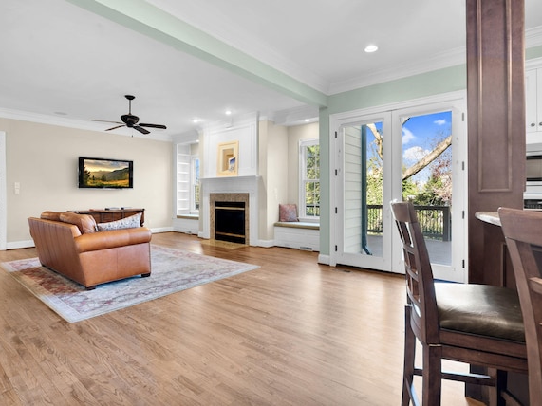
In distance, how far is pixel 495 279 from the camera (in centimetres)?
160

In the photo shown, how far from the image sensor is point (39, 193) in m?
6.39

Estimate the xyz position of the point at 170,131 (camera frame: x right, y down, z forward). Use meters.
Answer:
(-2.78, -1.98, 8.25)

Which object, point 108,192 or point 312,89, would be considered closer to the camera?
point 312,89

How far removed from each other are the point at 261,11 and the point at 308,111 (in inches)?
130

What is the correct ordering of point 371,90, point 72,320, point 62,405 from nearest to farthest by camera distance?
point 62,405 → point 72,320 → point 371,90

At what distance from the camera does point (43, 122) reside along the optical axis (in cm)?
640

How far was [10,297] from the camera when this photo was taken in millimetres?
3177

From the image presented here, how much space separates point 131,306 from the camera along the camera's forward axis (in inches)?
117

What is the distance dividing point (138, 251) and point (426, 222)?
511cm

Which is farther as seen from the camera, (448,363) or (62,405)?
(448,363)

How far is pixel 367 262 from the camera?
447 cm

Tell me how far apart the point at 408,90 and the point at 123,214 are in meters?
6.69

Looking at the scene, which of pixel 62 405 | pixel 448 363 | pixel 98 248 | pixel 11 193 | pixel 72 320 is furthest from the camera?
pixel 11 193

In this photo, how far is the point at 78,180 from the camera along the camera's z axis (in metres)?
6.94

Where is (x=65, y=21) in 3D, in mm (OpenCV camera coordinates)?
(-2036, -1804, 2933)

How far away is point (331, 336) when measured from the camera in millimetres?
2369

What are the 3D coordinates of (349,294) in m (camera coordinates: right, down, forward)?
(0.87, 1.01, 3.37)

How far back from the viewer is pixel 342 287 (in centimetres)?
361

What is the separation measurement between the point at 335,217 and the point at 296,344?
9.10 ft

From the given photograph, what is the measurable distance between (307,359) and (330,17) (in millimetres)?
3028

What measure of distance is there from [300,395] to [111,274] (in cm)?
288

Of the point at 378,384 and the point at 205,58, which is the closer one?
the point at 378,384
